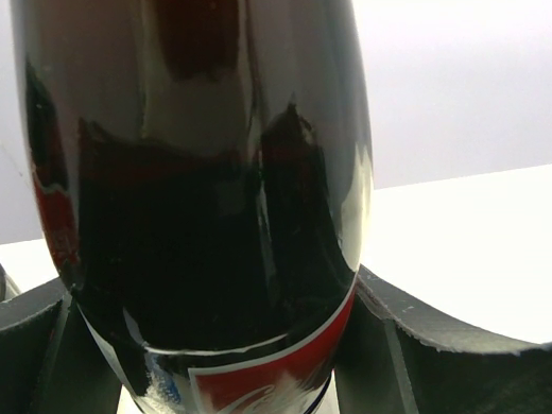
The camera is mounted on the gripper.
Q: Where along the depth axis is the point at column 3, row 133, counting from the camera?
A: 440 millimeters or so.
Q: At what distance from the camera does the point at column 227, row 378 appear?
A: Roughly 79 millimeters from the viewpoint.
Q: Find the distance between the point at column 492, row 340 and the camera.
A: The depth is 68 millimeters.
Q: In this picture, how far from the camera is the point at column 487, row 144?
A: About 447 millimeters from the camera.
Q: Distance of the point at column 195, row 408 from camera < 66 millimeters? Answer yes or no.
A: no
